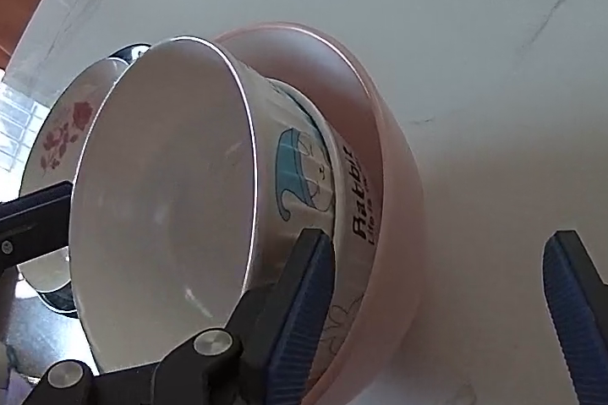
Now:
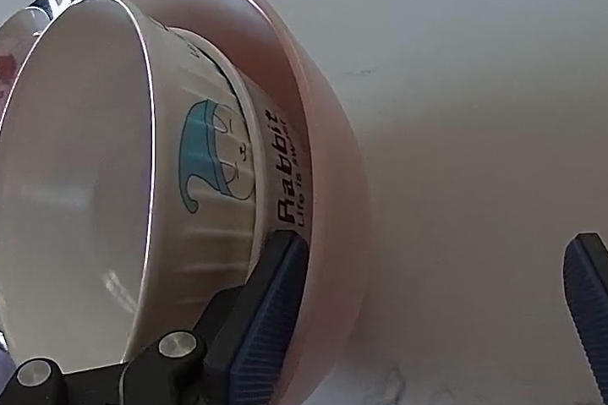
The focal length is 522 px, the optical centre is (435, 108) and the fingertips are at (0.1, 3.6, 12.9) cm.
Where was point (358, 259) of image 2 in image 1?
[414, 277]
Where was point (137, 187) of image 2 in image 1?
[213, 208]
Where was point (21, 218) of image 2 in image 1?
[102, 232]
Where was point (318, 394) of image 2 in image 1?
[369, 401]
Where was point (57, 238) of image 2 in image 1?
[137, 251]
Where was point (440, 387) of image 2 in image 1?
out of view
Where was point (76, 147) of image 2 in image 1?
[156, 171]
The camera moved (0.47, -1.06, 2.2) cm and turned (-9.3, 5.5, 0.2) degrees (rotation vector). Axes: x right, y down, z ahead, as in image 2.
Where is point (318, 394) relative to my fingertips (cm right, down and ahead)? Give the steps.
In image 1: (369, 401)
Lens distortion: too large to triangulate
Depth by eye ≈ 17.0 cm
Right of the camera ≈ -4.4 cm
Down from the camera ≈ 10.7 cm
From the fingertips = (right, down, depth) - fingertips = (-4.4, 10.7, 17.0) - (0.1, 3.6, 12.9) = (-4.5, 7.1, 4.1) cm
Is that point where the fingertips would close? no
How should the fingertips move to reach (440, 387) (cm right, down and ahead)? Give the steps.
In image 1: out of view, so can't triangulate
Depth by eye ≈ 15.9 cm
Right of the camera ≈ 0.2 cm
Down from the camera ≈ 9.5 cm
From the fingertips = (right, down, depth) - fingertips = (0.2, 9.5, 15.9) - (0.1, 3.6, 12.9) = (0.1, 5.9, 3.0) cm
Is that point where the fingertips would close? no
